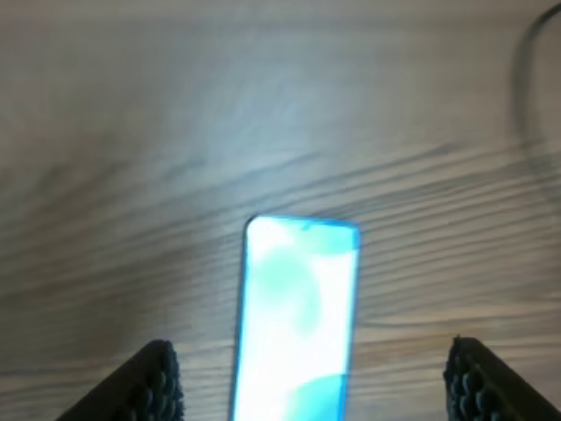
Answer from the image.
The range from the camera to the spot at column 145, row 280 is three hundred thirty-four millimetres.
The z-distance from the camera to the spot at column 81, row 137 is three hundred twenty-three millimetres.
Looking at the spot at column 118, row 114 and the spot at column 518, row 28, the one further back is the spot at column 518, row 28.
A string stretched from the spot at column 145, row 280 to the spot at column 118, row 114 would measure one hundred five millimetres.
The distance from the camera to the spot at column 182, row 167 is three hundred thirty-six millimetres.
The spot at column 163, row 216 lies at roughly three hundred thirty-five millimetres from the camera.
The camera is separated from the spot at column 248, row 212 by three hundred forty-five millimetres.
